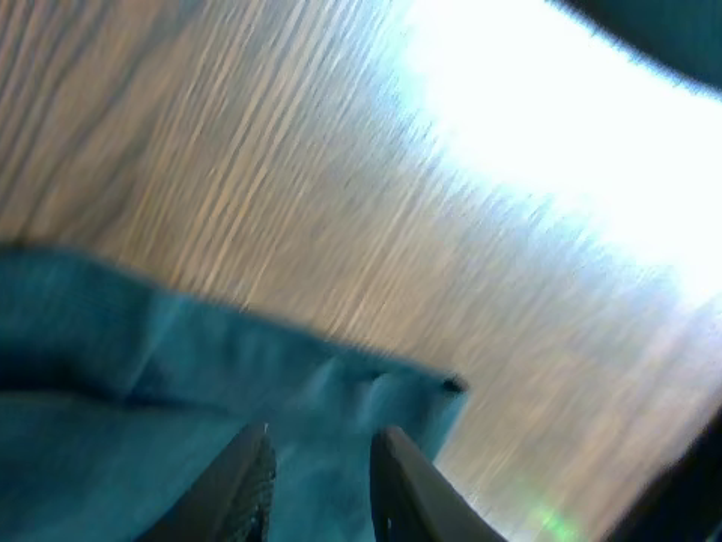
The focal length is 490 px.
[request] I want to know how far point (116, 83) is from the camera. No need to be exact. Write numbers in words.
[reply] Ten centimetres
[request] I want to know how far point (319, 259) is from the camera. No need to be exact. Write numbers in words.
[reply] Fourteen centimetres
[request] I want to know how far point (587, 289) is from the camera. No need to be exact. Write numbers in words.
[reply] Twenty centimetres
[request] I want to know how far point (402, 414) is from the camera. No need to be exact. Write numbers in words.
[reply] Eighteen centimetres
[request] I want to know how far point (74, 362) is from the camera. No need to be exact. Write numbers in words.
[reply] Twelve centimetres
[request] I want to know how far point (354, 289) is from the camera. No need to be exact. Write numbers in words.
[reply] Fifteen centimetres
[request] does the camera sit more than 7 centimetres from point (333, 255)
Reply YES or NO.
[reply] YES
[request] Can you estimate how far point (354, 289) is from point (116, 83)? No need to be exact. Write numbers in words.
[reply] Nine centimetres
